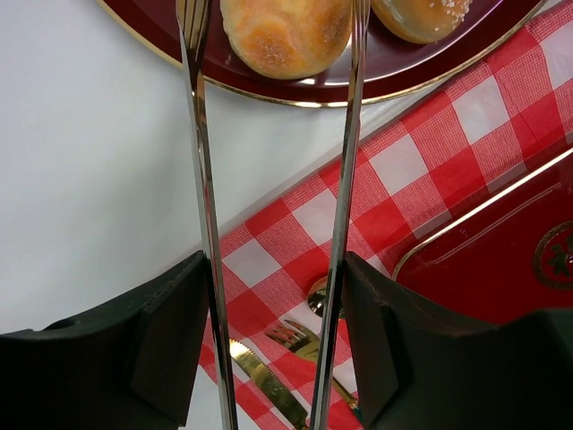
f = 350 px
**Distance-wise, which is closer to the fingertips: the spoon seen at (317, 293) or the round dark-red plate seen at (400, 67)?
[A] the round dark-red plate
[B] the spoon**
B

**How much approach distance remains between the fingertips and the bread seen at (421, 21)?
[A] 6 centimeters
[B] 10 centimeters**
B

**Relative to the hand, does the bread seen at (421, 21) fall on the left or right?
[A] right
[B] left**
A

